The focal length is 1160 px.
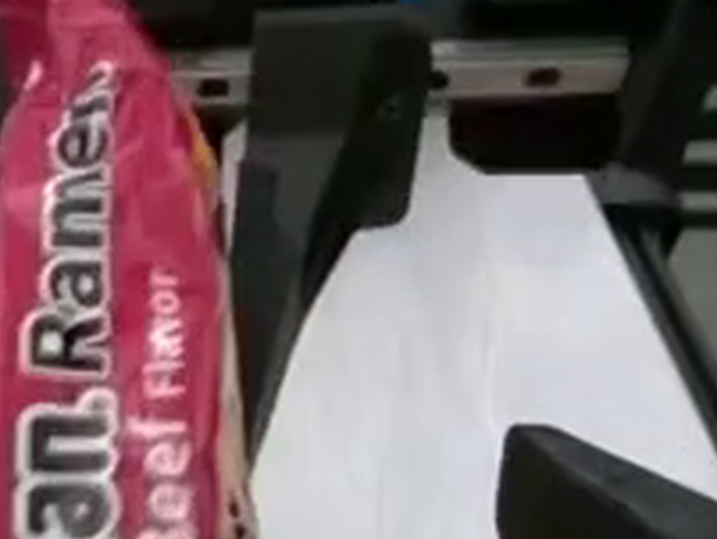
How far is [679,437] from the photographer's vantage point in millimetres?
479

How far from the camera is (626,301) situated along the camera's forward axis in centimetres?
53.8

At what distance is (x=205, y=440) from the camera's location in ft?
0.35

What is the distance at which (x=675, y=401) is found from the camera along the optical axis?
493 millimetres

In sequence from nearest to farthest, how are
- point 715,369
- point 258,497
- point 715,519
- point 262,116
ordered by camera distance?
point 715,519, point 262,116, point 258,497, point 715,369

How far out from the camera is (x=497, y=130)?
0.24 meters

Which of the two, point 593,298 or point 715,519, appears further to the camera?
point 593,298

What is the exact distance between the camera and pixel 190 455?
105 millimetres

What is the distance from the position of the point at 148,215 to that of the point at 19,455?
0.095 ft

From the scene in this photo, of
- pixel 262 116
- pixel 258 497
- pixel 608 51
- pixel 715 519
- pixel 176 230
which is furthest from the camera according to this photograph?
pixel 258 497

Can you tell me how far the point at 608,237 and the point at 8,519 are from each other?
1.624 feet

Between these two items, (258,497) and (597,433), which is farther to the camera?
(597,433)

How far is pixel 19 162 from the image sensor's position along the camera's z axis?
0.12 meters

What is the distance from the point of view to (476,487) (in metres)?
0.45

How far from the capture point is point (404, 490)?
0.44 m

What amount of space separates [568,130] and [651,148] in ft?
2.02

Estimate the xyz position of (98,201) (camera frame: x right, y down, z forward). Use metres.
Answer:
(-0.027, -0.007, 0.117)

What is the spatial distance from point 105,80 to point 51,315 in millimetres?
31

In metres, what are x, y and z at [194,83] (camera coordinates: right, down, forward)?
(-0.031, -0.035, 0.214)

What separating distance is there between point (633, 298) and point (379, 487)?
6.42 inches

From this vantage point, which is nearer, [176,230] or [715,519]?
[715,519]

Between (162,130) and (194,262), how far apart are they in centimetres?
1.7

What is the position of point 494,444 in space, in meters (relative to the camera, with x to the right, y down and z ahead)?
(0.049, 0.067, 0.463)
